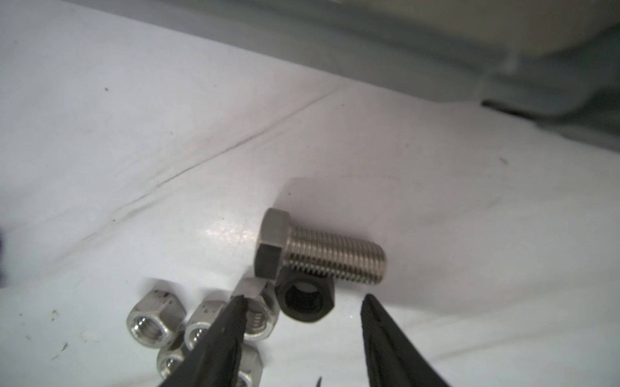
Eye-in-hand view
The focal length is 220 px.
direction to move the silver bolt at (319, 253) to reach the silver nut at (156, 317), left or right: left
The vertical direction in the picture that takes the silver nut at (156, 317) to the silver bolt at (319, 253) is up.
